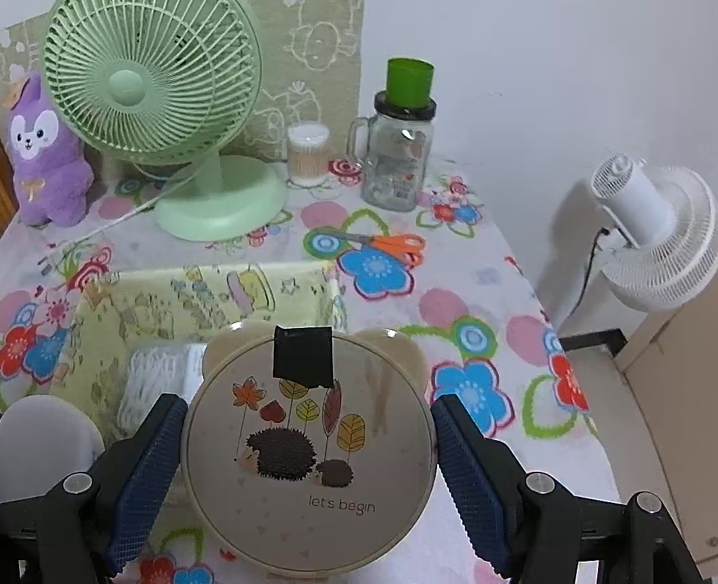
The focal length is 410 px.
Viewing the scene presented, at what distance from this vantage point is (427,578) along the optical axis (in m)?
0.237

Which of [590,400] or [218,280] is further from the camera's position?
[590,400]

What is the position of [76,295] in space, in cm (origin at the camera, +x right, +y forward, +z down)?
(-31.1, 37.2, 0.3)

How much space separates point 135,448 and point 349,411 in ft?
0.192

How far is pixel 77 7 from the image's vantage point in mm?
203

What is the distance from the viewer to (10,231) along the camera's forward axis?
0.431 m

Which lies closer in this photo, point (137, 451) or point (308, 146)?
point (137, 451)

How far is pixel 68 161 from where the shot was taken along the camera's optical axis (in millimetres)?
405

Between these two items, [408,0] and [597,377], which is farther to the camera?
[597,377]

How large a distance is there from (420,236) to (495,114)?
284mm

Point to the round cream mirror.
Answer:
(308,461)

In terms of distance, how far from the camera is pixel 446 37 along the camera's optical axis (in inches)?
18.81

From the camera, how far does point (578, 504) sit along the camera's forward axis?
0.068m

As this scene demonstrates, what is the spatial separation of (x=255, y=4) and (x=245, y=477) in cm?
51.7

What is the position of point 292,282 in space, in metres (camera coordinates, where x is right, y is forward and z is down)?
(-0.050, 0.300, -0.007)

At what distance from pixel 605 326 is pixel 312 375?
1.442m

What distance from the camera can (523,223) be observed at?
0.772 m

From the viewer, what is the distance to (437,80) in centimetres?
52.8
